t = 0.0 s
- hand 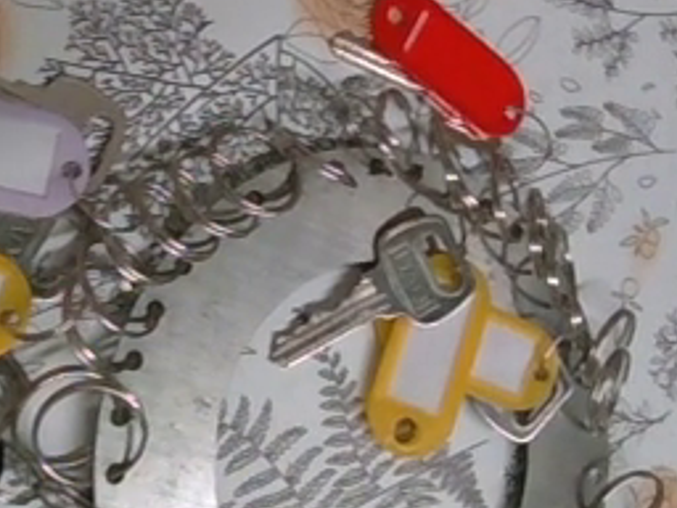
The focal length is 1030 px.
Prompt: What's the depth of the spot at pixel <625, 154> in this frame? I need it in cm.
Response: 29.7

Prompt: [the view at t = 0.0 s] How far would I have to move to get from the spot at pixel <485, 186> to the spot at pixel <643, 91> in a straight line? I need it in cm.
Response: 6.6

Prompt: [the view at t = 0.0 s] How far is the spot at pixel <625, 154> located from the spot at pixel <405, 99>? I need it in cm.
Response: 7.4

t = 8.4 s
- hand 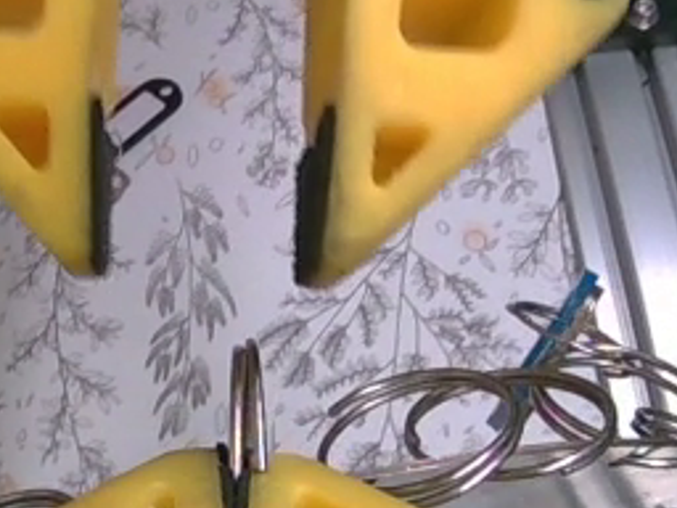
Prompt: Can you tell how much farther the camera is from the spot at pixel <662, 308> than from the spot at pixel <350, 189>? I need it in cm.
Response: 31.2

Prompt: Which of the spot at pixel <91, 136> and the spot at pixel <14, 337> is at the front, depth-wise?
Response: spot at pixel <91, 136>

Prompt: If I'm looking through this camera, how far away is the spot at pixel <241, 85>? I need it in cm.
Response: 45.8

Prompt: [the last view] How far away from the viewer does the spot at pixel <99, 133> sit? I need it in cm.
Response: 9.2

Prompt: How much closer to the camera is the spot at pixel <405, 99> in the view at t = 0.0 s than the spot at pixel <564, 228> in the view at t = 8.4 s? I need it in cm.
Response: 16.3

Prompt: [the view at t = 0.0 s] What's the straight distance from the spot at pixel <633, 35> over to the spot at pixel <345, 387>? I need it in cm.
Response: 13.5

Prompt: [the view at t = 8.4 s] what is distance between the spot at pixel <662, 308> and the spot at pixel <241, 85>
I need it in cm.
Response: 19.6

